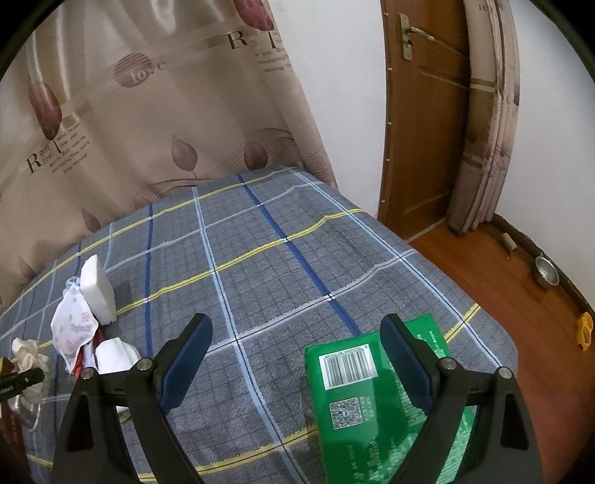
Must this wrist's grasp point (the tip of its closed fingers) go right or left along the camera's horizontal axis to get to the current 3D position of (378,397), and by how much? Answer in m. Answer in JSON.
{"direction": "right", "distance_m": 0.044}

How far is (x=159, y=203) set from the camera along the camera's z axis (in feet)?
1.371

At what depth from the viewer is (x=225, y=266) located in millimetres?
284

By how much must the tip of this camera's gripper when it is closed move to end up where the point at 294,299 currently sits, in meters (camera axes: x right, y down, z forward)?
(-0.003, 0.012, 0.105)

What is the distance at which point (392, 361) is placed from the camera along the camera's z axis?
0.091 metres

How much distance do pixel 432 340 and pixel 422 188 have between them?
3.221ft

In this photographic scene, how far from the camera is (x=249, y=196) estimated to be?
411 millimetres

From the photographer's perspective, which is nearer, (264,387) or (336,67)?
(264,387)

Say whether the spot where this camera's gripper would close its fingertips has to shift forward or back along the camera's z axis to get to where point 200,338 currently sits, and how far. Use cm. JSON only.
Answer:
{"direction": "back", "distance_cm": 3.8}

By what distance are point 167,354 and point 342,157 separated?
65.8 cm

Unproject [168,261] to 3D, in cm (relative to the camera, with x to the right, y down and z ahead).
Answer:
(-18.9, 1.2, 30.2)

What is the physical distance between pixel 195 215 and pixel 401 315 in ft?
1.194

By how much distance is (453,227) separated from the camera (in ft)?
3.532

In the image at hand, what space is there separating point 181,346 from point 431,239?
1264 millimetres

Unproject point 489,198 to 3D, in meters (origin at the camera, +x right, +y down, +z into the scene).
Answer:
(1.127, -0.315, 0.951)

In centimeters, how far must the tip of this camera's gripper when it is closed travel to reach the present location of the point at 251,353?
9.7

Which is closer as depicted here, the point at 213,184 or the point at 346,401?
the point at 346,401

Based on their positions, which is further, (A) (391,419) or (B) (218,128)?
(B) (218,128)

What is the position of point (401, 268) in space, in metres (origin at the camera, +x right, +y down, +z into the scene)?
(0.120, 0.018, 0.243)

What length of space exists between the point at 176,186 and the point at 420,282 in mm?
489

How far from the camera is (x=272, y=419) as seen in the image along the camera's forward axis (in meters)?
0.147

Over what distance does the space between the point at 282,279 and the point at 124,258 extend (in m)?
0.293

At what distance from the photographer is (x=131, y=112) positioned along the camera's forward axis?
0.289 m

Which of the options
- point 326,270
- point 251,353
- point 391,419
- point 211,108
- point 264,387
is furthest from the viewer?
point 211,108

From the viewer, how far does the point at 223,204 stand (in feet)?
1.317

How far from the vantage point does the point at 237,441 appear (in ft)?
0.434

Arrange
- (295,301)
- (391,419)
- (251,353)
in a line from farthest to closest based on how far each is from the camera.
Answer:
(295,301) > (251,353) > (391,419)
